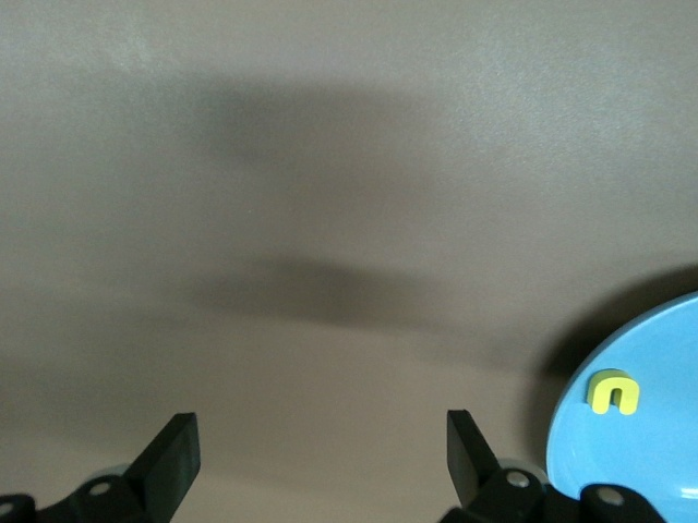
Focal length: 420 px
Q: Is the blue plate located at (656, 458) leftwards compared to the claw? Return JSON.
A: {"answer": false}
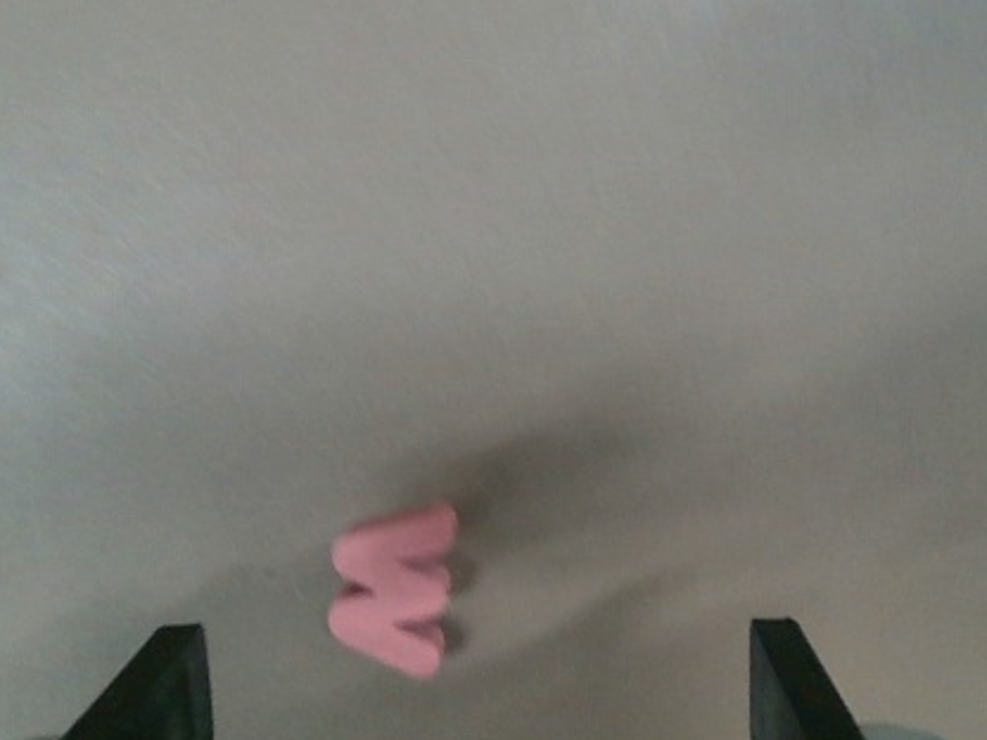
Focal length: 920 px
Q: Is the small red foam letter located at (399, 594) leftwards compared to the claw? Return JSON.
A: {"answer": true}
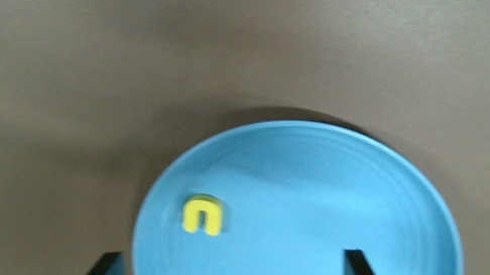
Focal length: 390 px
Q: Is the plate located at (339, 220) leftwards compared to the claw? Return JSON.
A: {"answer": false}
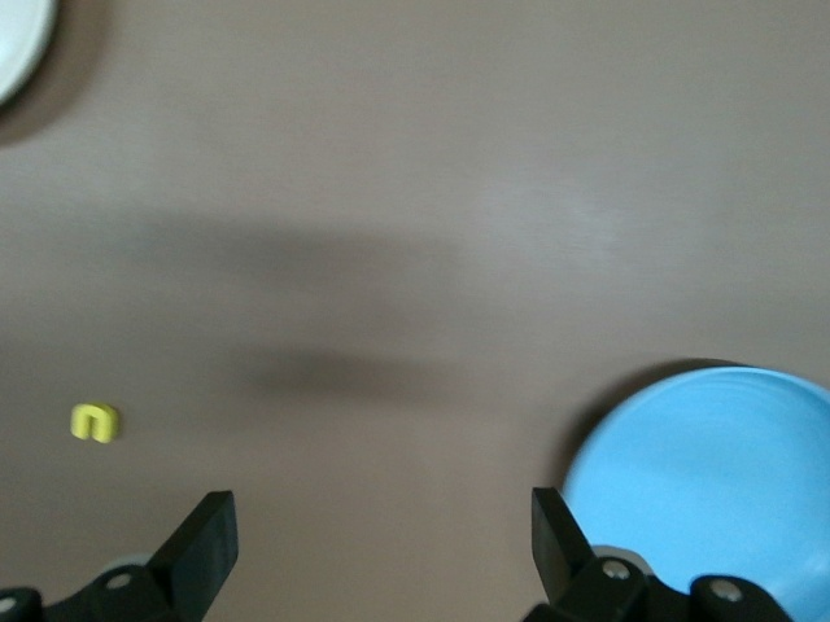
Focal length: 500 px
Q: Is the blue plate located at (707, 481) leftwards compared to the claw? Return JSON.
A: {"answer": false}
